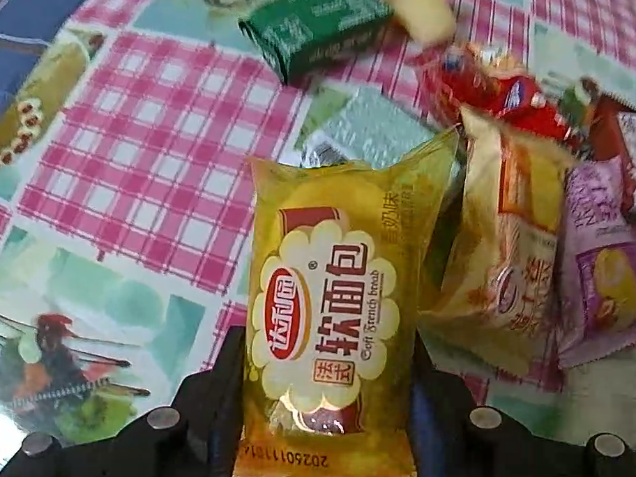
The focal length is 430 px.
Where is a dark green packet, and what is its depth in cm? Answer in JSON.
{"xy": [326, 21], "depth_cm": 20.2}
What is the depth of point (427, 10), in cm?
21.4
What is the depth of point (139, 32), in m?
0.223
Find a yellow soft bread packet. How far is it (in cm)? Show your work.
Pixel: (342, 236)
Endpoints: (249, 310), (416, 321)
Span in pixels = sqrt((416 - 249)^2 + (321 - 310)^2) = 167 px
True span ≈ 3.9 cm
Depth = focal length * true span / span in pixels = 430 * 3.9 / 167 = 10.0 cm
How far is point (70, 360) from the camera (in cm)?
16.1
